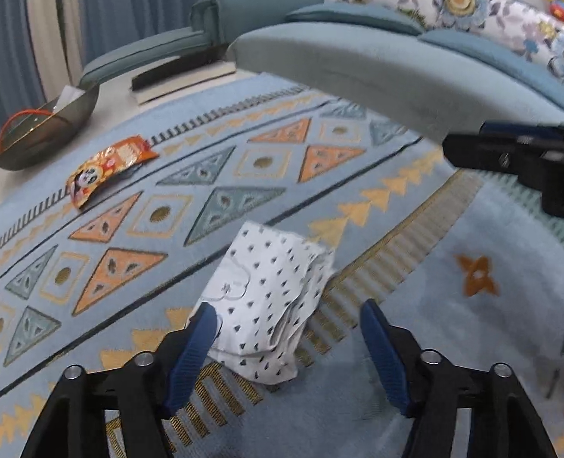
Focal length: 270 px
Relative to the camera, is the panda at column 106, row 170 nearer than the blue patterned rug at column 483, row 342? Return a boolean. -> false
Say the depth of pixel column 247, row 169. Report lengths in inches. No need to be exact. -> Roughly 9in from the viewpoint.
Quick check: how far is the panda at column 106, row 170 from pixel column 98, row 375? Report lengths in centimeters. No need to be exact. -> Around 24cm.
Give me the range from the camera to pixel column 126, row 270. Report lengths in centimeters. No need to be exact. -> About 16cm from the camera.
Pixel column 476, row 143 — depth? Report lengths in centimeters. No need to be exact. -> Maybe 9cm.
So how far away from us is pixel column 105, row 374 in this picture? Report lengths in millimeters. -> Roughly 65mm from the viewpoint.
